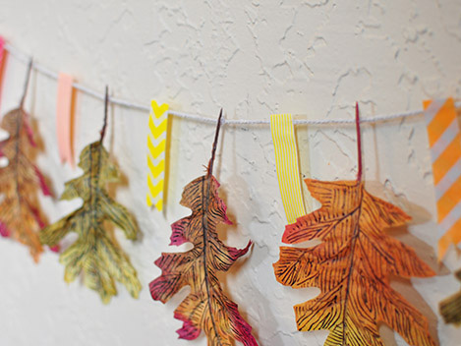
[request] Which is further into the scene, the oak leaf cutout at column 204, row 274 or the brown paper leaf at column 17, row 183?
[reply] The brown paper leaf is further away.
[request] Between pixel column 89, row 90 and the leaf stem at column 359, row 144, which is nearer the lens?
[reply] The leaf stem at column 359, row 144 sits closer.
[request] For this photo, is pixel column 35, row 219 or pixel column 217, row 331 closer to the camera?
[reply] Pixel column 217, row 331 is closer to the camera.
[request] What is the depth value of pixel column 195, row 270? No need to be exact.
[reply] Roughly 41 cm.
